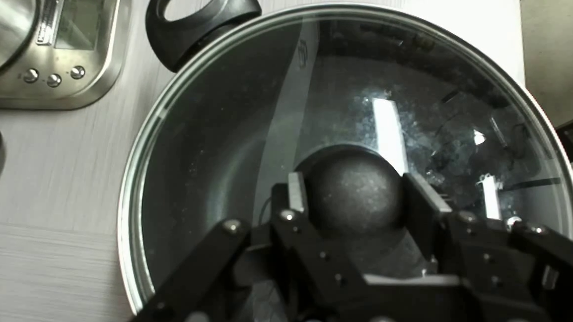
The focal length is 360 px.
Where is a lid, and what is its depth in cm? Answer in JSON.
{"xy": [336, 74], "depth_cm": 24.0}
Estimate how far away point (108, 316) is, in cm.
32.0
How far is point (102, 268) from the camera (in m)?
0.330
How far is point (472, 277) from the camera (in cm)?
9.1
